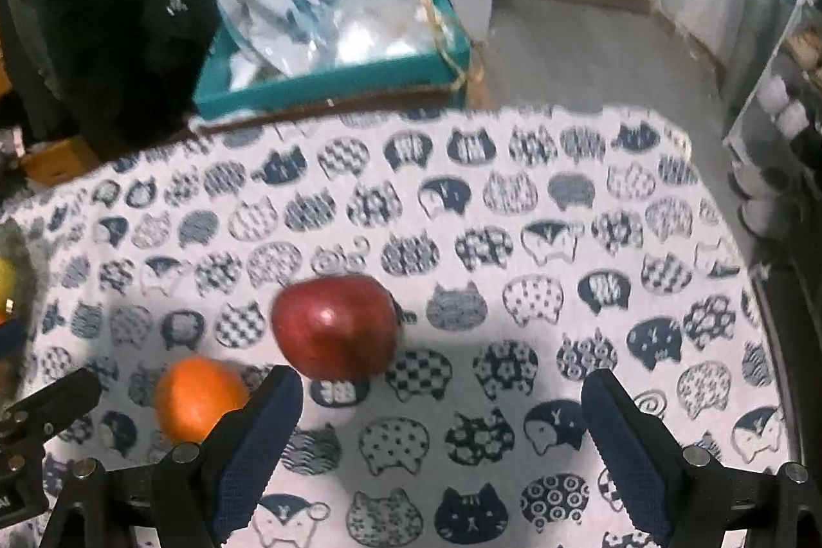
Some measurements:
width of the dark red apple at (335,327) = 2.7 in
the dark red apple at (335,327) depth = 7.7 in
